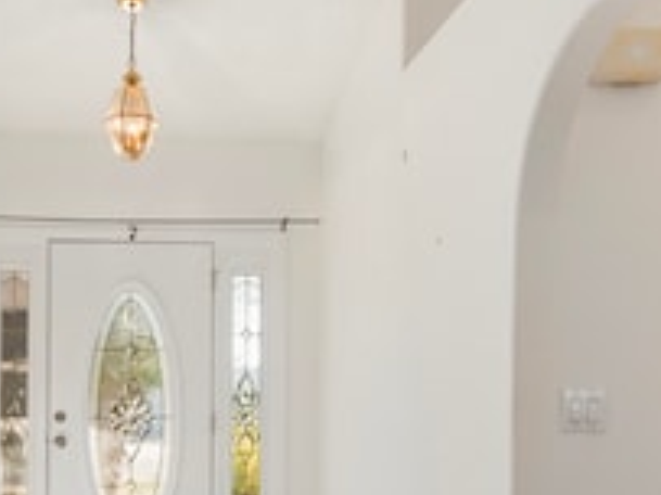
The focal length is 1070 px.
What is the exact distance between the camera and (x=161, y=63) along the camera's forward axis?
503 centimetres

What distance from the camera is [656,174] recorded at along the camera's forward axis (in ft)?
9.81

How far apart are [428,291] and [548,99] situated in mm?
1025

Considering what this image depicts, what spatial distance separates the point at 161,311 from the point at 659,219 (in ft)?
10.7

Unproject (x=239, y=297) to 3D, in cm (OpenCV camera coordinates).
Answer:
(-51, 28, 580)

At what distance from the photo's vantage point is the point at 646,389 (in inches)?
115

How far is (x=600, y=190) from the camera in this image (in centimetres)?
296

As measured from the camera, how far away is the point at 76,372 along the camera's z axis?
18.3ft

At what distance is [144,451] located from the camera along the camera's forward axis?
221 inches

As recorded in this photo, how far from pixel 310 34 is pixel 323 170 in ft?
3.78

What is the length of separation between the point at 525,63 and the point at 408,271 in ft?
3.89

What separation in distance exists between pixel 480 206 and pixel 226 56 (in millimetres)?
2134

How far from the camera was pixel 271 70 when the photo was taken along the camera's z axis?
5.10 m

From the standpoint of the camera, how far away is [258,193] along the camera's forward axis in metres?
5.85

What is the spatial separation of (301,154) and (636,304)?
3.19m

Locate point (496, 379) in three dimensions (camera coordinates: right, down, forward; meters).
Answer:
(0.44, 0.36, 2.98)

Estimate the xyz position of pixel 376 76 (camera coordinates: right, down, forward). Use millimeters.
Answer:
(165, -694, 4605)

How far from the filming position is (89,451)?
5.54m
